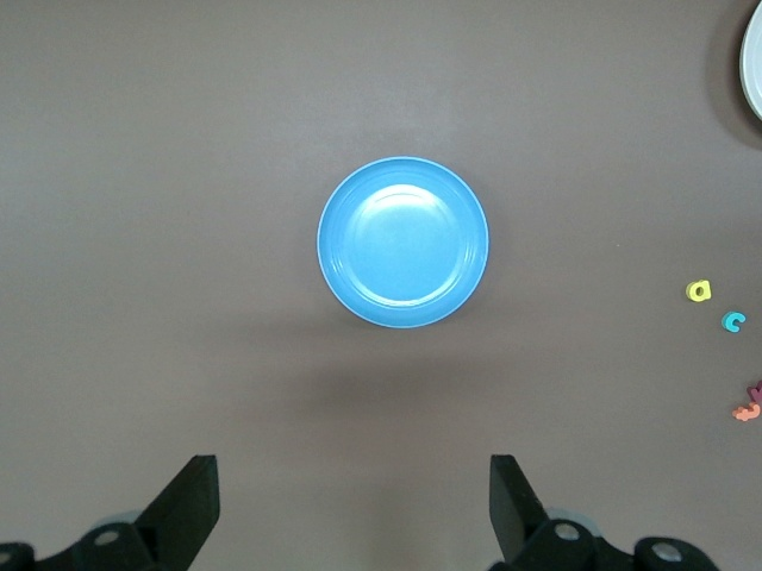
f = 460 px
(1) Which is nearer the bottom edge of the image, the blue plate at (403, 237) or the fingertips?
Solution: the fingertips
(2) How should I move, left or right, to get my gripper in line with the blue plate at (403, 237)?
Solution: right
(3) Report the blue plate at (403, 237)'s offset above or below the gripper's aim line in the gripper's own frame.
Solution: up 9.1 centimetres
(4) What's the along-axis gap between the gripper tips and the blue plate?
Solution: around 39.3 centimetres
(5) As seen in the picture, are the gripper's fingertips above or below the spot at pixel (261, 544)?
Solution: above
